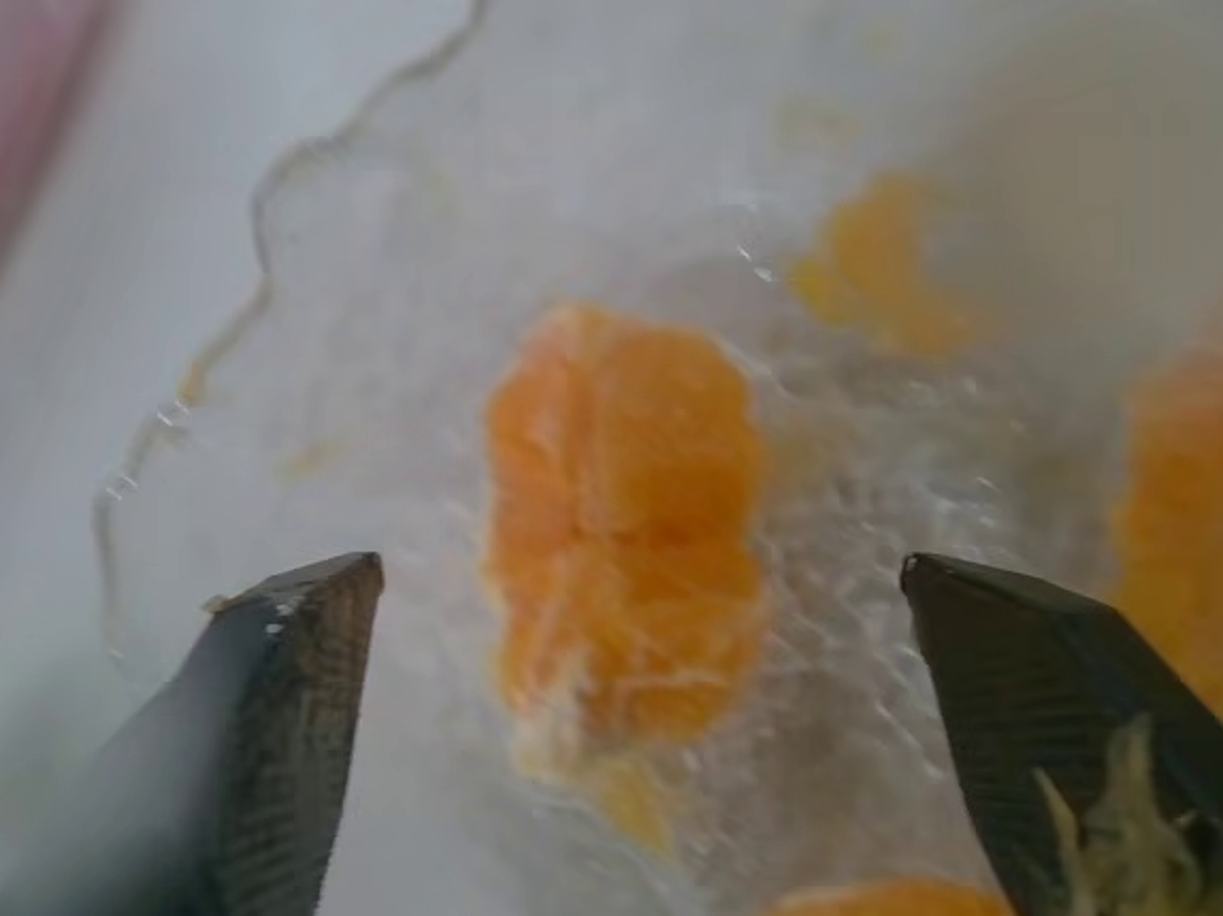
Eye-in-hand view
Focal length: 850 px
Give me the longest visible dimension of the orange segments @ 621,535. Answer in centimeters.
About 7.2 cm
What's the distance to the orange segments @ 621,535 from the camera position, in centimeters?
About 11.0 cm
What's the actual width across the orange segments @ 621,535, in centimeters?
About 3.8 cm
